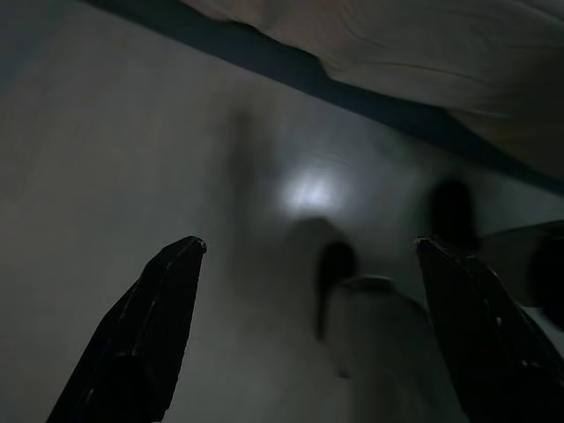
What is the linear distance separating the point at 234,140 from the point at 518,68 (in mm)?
448

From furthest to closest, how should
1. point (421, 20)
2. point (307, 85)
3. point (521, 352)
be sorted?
1. point (307, 85)
2. point (421, 20)
3. point (521, 352)

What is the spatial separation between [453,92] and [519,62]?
0.219 ft

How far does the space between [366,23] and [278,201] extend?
38.1 cm

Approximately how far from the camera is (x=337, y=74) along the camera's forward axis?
38.2cm

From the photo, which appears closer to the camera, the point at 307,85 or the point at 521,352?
the point at 521,352

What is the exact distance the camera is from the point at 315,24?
0.32 meters

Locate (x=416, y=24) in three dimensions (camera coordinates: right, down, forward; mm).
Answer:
(99, -141, 271)

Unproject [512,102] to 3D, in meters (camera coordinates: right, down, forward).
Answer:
(0.199, -0.094, 0.313)

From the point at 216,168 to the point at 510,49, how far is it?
0.48 meters

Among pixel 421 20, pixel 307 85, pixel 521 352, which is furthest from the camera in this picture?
pixel 307 85

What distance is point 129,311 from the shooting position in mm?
73

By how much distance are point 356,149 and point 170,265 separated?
570 mm

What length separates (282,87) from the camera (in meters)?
0.61

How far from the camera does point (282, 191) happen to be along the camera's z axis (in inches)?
25.11

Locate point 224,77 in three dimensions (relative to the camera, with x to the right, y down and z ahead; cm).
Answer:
(-10.4, -22.6, 61.2)

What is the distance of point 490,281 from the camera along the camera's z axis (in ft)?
0.26

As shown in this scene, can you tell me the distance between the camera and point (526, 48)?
25.2 centimetres

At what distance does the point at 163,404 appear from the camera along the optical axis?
0.257 ft

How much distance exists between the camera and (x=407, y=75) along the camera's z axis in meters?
0.33

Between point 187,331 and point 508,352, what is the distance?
7.6 cm

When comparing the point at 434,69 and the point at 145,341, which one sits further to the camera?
the point at 434,69
